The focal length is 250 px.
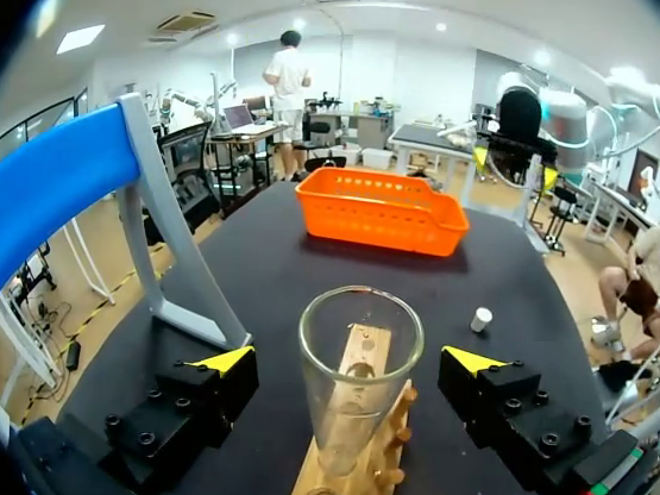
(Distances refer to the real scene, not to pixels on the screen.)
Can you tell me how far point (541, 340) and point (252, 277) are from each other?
0.437 m

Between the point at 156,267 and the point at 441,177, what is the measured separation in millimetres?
3417

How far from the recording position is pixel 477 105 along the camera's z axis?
3.786m

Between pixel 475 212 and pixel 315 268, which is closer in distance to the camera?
pixel 315 268

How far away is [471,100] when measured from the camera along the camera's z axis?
3785mm

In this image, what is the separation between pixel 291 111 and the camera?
80.10 inches

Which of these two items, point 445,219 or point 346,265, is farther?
point 445,219

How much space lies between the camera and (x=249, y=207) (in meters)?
0.558

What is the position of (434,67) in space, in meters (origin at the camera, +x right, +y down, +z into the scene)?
(1.933, -3.525, 3.650)

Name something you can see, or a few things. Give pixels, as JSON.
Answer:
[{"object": "tube", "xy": [357, 380]}]

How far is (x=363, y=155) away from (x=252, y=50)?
411.7 centimetres

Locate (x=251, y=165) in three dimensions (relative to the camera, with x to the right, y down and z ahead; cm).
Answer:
(-85.0, -87.8, 253.3)

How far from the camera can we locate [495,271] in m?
0.374

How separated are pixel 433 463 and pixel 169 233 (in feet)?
0.990

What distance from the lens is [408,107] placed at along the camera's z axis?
14.014 ft

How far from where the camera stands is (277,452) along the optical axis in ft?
0.540

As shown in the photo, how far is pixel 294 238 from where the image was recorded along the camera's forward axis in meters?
0.449

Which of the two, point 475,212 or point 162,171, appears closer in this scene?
point 162,171
